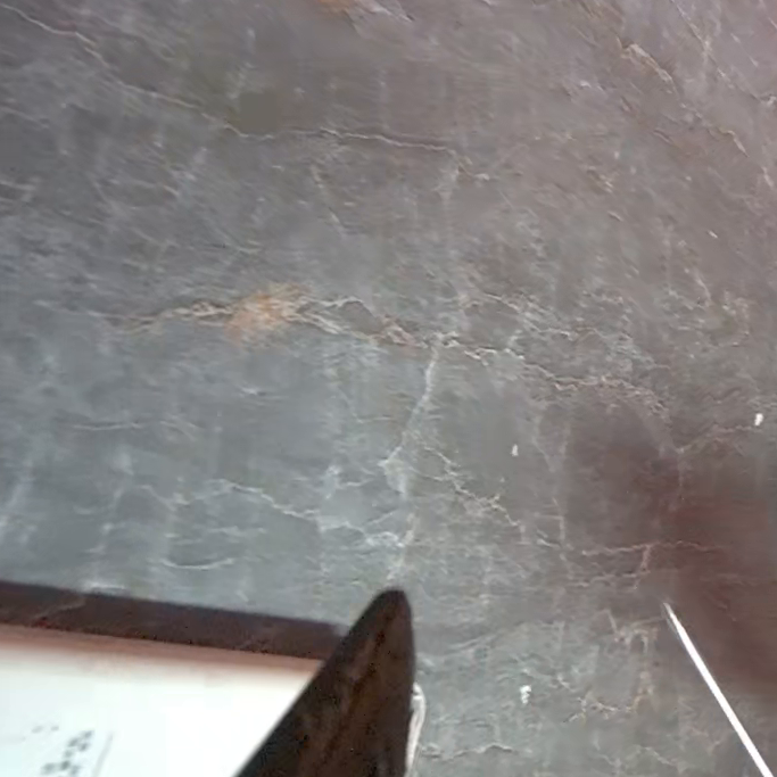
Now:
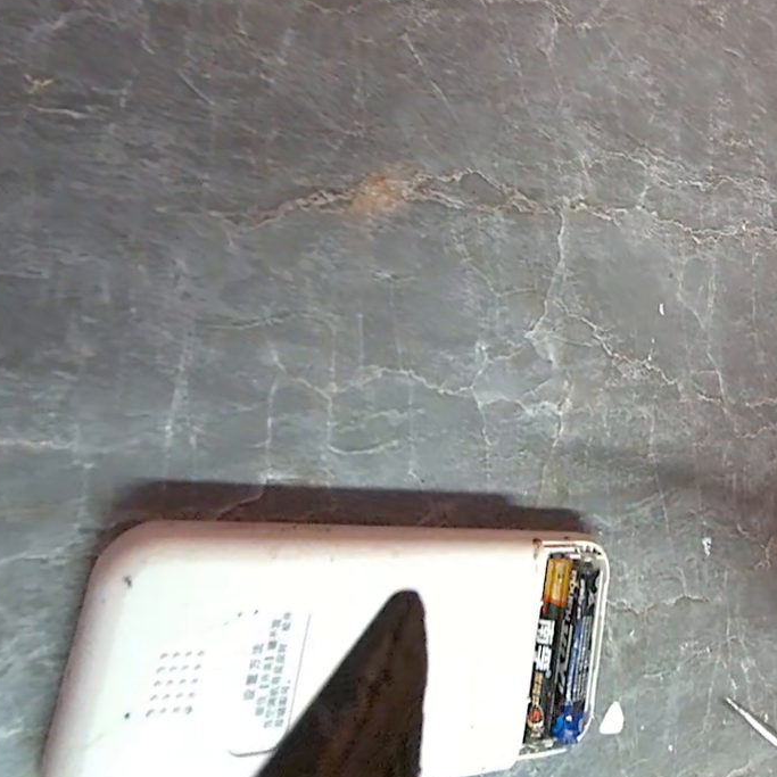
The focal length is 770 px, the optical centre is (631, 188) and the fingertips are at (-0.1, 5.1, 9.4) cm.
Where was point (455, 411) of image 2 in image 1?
[296, 534]
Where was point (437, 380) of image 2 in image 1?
[284, 500]
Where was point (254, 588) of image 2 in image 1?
[59, 702]
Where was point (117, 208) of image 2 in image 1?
out of view
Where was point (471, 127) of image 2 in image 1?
[361, 258]
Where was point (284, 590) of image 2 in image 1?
[90, 707]
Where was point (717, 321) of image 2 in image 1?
[566, 467]
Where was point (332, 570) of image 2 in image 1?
[144, 689]
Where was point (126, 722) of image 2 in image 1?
out of view
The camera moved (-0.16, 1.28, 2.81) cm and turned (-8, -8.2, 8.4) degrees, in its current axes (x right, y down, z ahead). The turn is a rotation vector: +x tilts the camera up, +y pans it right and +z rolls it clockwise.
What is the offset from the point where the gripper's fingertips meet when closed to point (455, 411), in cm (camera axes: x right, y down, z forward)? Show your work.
Same point in image 1: (296, 534)
Lens distortion: small, but non-square pixels can throw off triangulation
Estimated depth ≈ 22.2 cm
Right of the camera ≈ -5.1 cm
Down from the camera ≈ 6.0 cm
Offset = (right, down, depth) - fingertips = (-5.1, 6.0, 22.2) - (-0.1, 5.1, 9.4) = (-5.0, 0.9, 12.8) cm
Between the fingers? no
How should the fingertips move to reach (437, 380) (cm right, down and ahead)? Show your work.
Same point in image 1: (284, 500)
Lens distortion: small, but non-square pixels can throw off triangulation
Estimated depth ≈ 21.9 cm
Right of the camera ≈ -5.5 cm
Down from the camera ≈ 5.1 cm
Offset = (right, down, depth) - fingertips = (-5.5, 5.1, 21.9) - (-0.1, 5.1, 9.4) = (-5.4, 0.0, 12.5) cm
Between the fingers? no
